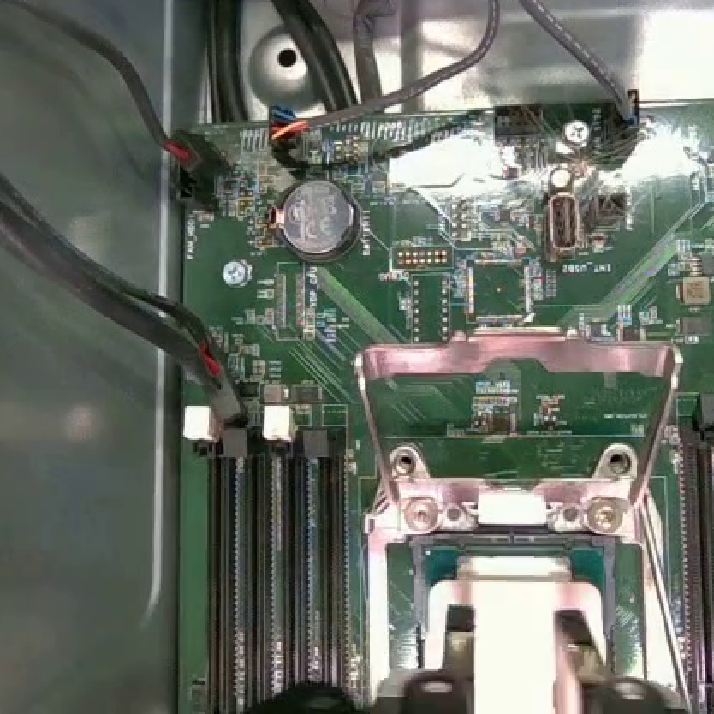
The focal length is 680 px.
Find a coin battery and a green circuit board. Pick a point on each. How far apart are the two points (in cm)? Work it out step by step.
Coin battery: at (317, 220), depth ≈ 18.3 cm
Green circuit board: at (699, 286), depth ≈ 17.6 cm
Difference across the image ≈ 10.1 cm
Depth difference = 18.3 - 17.6 = 0.7 cm
Distance = √(difference across the image² + depth difference²) = √(10.1² + 0.7²) = 10.1 cm
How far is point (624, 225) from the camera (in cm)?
18.1
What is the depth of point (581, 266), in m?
0.181
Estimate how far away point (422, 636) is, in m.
0.172
